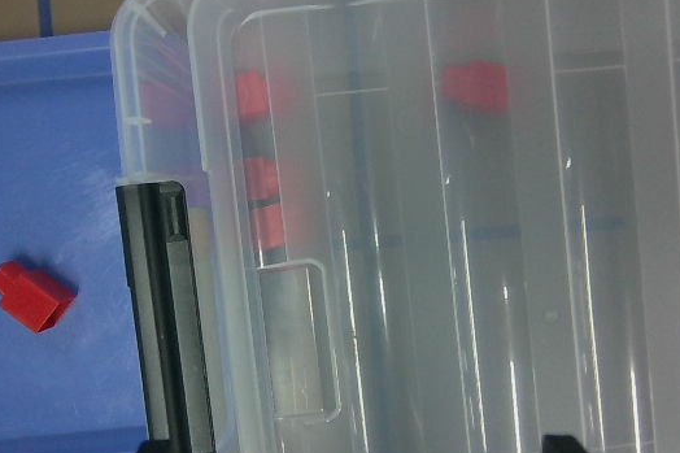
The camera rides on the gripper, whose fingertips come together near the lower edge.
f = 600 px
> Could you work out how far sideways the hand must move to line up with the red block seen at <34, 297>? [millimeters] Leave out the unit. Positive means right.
-219
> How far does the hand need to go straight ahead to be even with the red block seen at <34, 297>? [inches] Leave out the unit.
11.4
